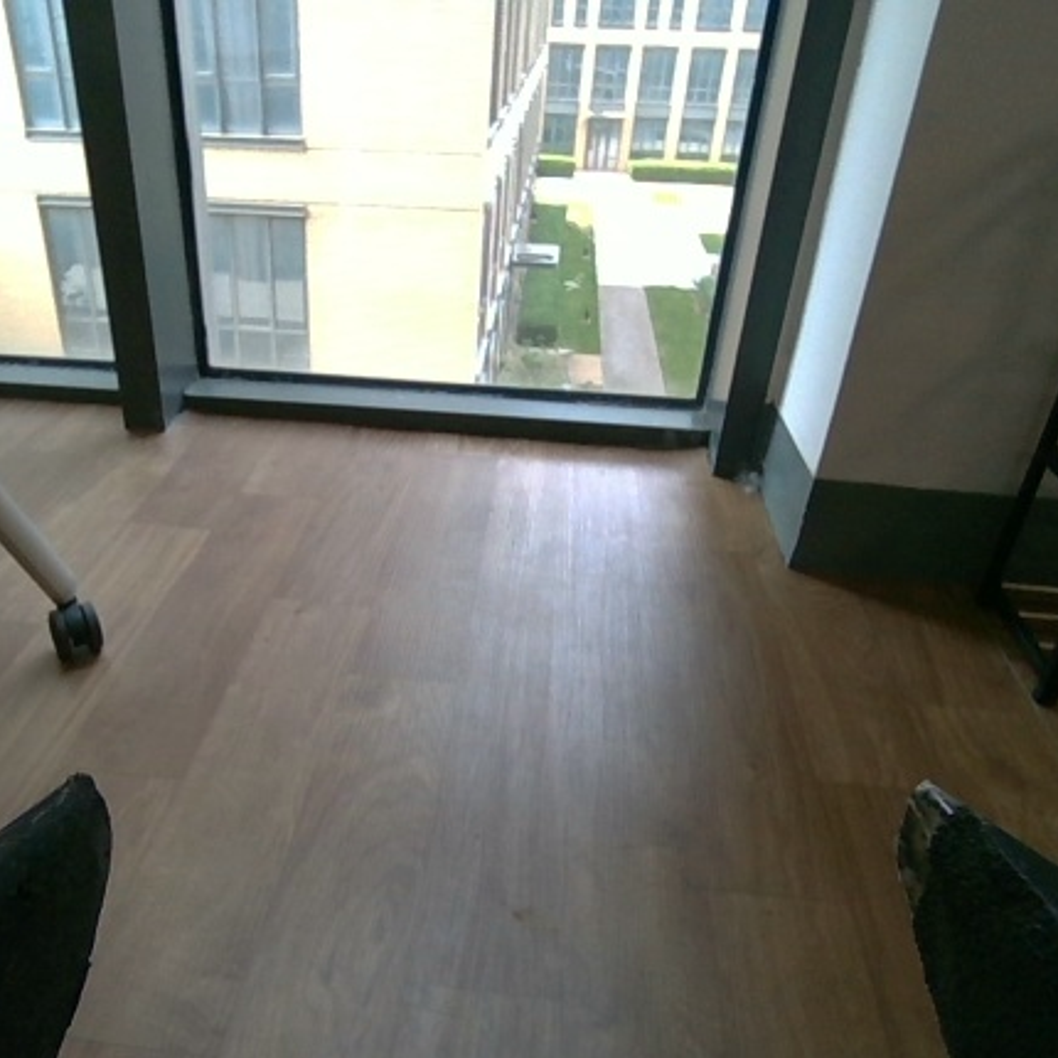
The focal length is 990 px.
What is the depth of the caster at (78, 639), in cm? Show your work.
True span ≈ 5.8 cm
Edge pixels: (67, 605), (87, 663)
Span in pixels = √((87 - 67)² + (663 - 605)²) = 61 px
Distance from the camera = focal length × true span / span in pixels = 990 × 5.8 / 61 = 94.1 cm
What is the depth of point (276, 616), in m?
0.997
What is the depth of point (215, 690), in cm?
89.4
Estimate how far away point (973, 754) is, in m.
0.831
